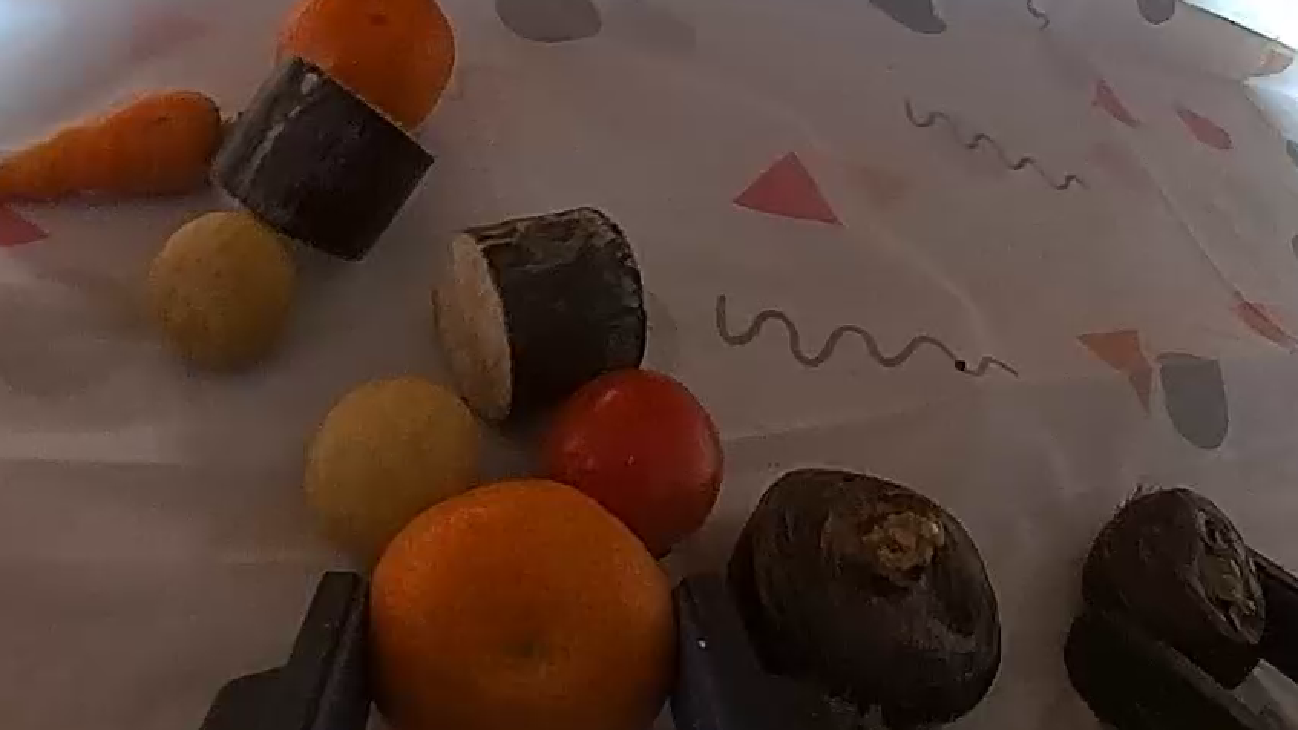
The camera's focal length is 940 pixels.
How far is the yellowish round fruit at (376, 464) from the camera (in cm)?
14.1
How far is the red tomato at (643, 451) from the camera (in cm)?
14.7
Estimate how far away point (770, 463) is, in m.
0.167
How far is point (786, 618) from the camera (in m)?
0.125
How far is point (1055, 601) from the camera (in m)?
0.153
